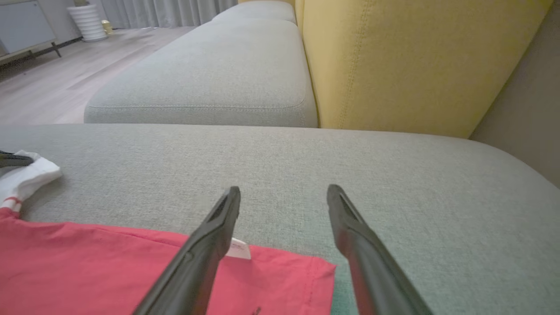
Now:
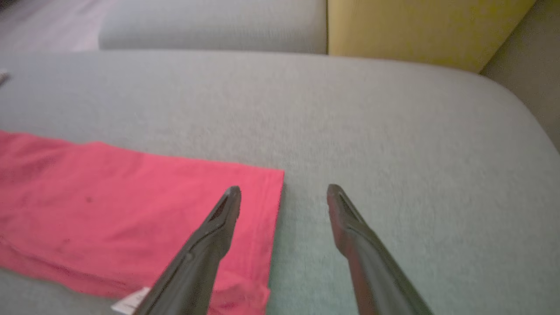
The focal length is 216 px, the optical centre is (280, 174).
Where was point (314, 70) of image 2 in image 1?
[322, 143]
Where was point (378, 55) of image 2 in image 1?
[374, 127]
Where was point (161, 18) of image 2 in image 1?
[155, 95]
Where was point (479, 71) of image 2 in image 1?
[468, 137]
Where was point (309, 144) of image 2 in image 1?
hidden
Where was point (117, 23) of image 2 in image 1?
[107, 98]
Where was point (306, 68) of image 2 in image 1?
[314, 142]
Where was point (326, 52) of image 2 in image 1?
[318, 126]
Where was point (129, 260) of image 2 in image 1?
out of view
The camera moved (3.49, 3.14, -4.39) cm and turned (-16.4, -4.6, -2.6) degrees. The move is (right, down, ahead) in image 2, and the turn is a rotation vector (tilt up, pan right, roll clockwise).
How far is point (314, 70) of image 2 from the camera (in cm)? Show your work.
Same point in image 1: (322, 143)
Lens distortion: small
With the camera's turn undone = (322, 143) rotated by (16.4, 4.6, 2.6) degrees = (348, 77)
Parallax in x = 348 − 314 = 34 px
Pixels from centre = 348 − 280 = 68 px
Depth = (focal length × move right − pixels from centre × move ahead) / parallax = (216 × 3.49 − 68 × (-4.39)) / 34 = (753.84 − (-298.52)) / 34 = 1052.36 / 34 = 31.0 cm
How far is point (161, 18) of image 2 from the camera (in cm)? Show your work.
Same point in image 1: (155, 95)
Lens distortion: small
With the camera's turn undone = (155, 95) rotated by (16.4, 4.6, 2.6) degrees = (164, 14)
Parallax in y = 14 − 18 = -4 px, too small to triangulate
Estimated depth ≈ 47.5 cm
